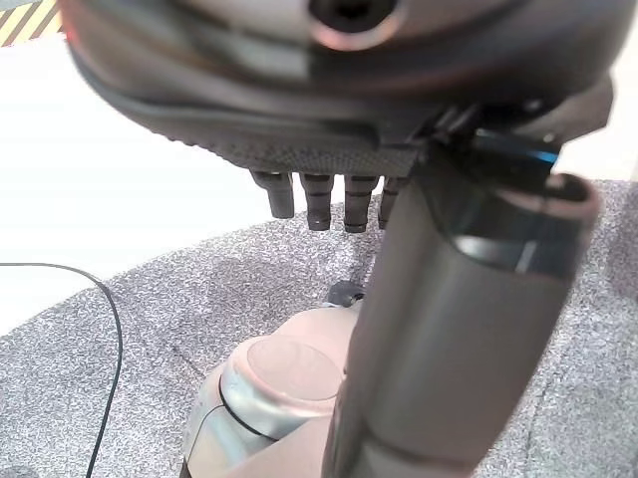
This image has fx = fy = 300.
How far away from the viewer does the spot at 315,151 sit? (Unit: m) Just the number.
0.073
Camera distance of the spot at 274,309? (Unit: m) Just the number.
0.496
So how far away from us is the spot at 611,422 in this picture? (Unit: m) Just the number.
0.455
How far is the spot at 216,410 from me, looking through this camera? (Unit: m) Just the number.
0.152
